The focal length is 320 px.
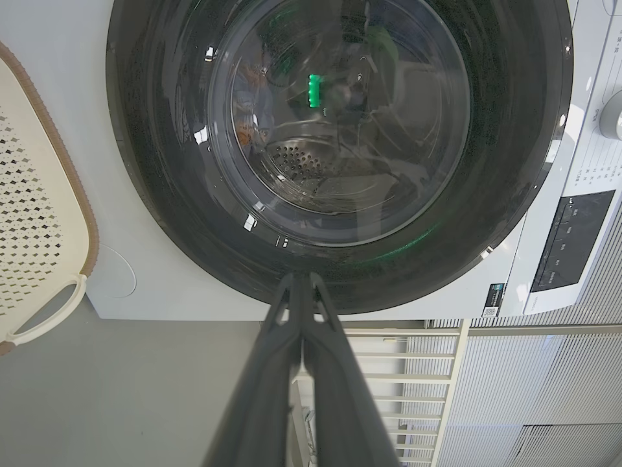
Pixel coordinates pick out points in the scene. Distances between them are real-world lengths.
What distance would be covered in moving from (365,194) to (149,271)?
13.63 inches

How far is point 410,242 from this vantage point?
393mm

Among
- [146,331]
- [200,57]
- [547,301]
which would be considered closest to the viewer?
[200,57]

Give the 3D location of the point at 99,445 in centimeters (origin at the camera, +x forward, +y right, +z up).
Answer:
(57.0, -39.2, -39.2)

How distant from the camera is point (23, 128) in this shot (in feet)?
1.120

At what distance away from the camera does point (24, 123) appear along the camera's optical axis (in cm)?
34.0

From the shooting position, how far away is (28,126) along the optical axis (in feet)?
1.120

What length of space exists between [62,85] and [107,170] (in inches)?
4.24

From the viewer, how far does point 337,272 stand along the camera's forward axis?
0.417 metres

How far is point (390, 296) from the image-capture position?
15.99 inches

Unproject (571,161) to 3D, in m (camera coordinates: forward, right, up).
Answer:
(0.337, 0.285, 0.079)

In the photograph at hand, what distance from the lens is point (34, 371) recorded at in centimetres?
44.9

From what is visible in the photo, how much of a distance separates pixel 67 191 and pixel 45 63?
5.84 inches

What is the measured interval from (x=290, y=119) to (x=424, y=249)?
0.232 metres

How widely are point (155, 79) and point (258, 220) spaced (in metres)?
0.198

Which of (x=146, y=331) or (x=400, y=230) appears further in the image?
(x=146, y=331)

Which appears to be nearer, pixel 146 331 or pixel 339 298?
pixel 339 298

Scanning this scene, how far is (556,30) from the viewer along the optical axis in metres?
0.256

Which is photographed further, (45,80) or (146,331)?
(146,331)

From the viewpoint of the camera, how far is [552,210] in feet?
1.212

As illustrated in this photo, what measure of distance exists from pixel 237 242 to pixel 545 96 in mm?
365

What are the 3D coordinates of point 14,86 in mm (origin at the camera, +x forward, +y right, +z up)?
(316, -317, 157)

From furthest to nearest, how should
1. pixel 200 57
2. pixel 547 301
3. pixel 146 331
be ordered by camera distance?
pixel 146 331 > pixel 547 301 > pixel 200 57
